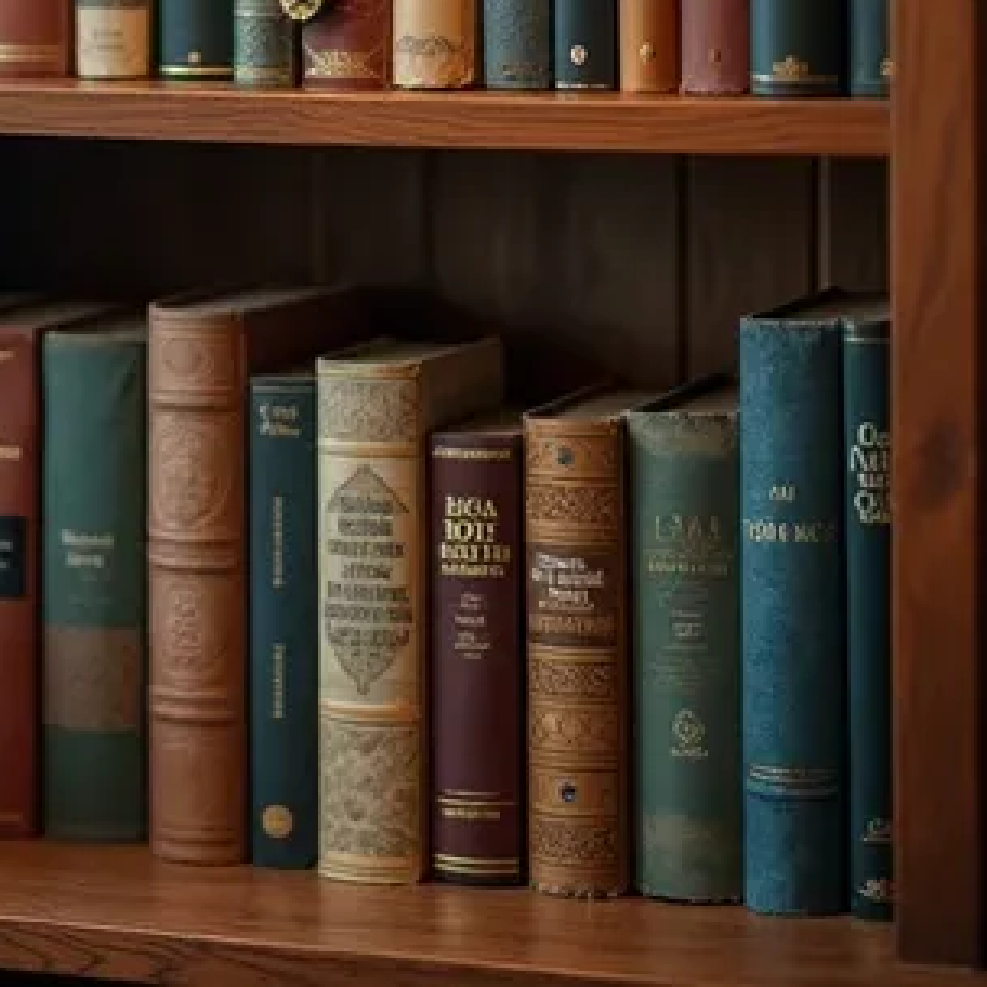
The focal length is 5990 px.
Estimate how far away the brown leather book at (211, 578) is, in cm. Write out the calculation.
Edge pixels: (251, 291), (215, 866)
Physical size ≈ 26.5 cm
Size in pixels = √((251 - 215)² + (866 - 291)²) = 576 px
Distance = focal length × physical size / size in pixels = 5990 × 26.5 / 576 = 275.6 cm
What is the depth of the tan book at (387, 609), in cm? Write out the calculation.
Edge pixels: (408, 344), (408, 885)
Physical size ≈ 24.7 cm
Size in pixels = 885 - 344 = 541 px
Distance = focal length × physical size / size in pixels = 5990 × 24.7 / 541 = 273.5 cm
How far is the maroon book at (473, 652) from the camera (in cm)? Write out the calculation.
Edge pixels: (479, 423), (476, 885)
Physical size ≈ 21.0 cm
Size in pixels = √((479 - 476)² + (885 - 423)²) = 462 px
Distance = focal length × physical size / size in pixels = 5990 × 21.0 / 462 = 272.3 cm
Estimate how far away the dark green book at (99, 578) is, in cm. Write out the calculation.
Edge pixels: (93, 324), (93, 843)
Physical size ≈ 24.1 cm
Size in pixels = 843 - 324 = 519 px
Distance = focal length × physical size / size in pixels = 5990 × 24.1 / 519 = 278.1 cm
